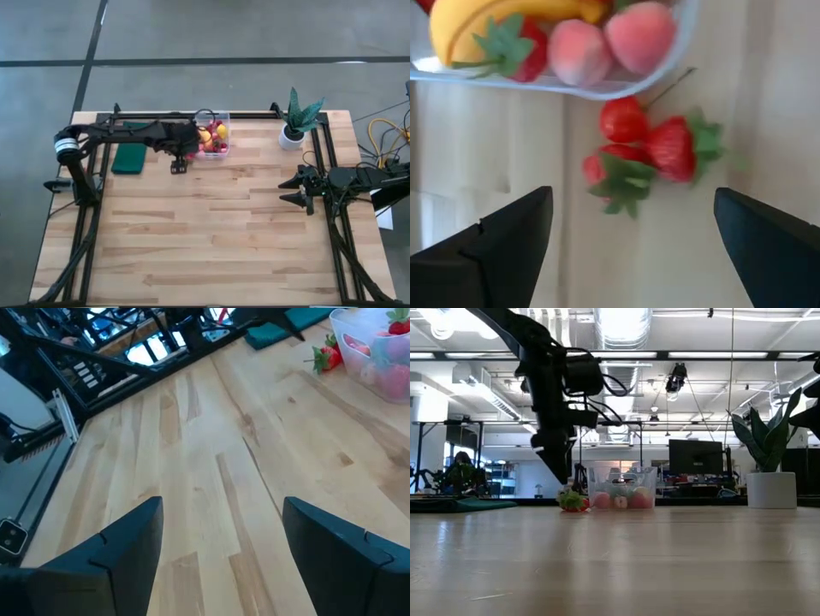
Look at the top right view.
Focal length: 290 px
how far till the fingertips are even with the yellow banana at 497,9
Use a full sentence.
Measured along the approach axis, the fingertips are short of the yellow banana at 497,9 by 6.0 centimeters.
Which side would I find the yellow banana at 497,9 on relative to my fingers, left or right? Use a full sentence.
Relative to the end effector, the yellow banana at 497,9 falls on the left.
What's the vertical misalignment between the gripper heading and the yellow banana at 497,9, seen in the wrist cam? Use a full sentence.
In the tool frame, the up-or-down offset from the tool line to the yellow banana at 497,9 is 7.1 centimeters up.
